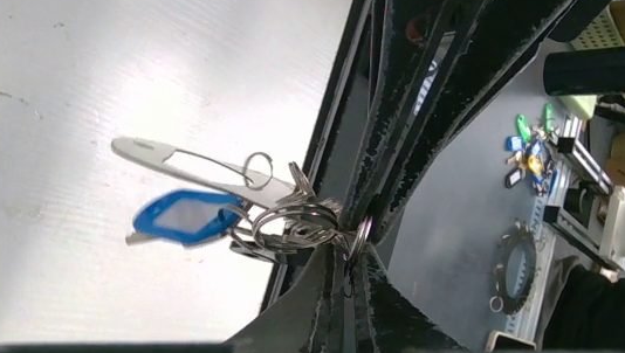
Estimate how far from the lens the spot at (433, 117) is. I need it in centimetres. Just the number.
11.1
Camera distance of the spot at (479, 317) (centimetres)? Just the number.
69.3
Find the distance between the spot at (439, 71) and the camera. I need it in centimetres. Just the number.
10.6
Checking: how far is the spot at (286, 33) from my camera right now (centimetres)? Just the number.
43.3
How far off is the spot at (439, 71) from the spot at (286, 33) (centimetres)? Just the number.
34.5
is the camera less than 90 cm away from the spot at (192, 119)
yes
